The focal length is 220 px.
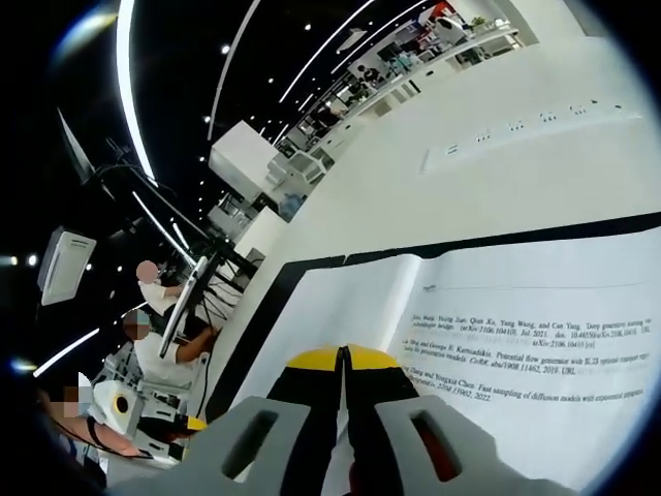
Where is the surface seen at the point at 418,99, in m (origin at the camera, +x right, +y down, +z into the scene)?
(0.244, -0.470, 0.516)

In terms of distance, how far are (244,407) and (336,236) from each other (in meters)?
0.254

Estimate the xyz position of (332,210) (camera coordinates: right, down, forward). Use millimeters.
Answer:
(-13, -76, 384)

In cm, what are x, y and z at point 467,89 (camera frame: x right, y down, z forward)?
(27.0, -34.4, 30.1)

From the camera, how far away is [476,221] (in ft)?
0.426

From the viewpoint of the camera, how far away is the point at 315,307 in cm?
21.1

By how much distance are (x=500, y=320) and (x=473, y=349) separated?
0.017 meters

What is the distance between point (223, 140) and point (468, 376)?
5056 mm

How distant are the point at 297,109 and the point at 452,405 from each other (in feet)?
19.405

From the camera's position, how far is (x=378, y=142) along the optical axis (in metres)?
0.480

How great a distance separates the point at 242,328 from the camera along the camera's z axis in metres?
0.350

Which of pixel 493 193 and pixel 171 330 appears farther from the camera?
pixel 171 330

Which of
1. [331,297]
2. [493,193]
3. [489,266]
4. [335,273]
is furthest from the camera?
[335,273]

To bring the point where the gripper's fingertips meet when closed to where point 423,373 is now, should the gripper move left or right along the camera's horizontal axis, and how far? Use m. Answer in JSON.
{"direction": "right", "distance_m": 0.035}

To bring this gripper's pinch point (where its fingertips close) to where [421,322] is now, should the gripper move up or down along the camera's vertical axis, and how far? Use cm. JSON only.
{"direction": "up", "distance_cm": 2.5}

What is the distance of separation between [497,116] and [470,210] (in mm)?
171

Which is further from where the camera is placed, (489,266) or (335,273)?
(335,273)

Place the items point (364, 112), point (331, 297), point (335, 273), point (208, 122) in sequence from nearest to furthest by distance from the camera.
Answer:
point (331, 297) → point (335, 273) → point (364, 112) → point (208, 122)

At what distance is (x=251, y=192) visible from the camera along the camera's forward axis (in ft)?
13.818

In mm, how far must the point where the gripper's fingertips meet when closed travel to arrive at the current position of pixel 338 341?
26

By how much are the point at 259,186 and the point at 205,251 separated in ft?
12.999

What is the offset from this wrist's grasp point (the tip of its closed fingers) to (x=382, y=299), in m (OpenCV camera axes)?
(0.025, -0.031, 0.015)

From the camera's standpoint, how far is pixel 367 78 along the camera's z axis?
389.4 centimetres

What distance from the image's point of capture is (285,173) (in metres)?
3.446

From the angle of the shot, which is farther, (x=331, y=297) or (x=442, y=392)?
(x=331, y=297)

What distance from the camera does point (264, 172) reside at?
404.2cm

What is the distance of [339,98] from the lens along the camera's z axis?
4258 mm
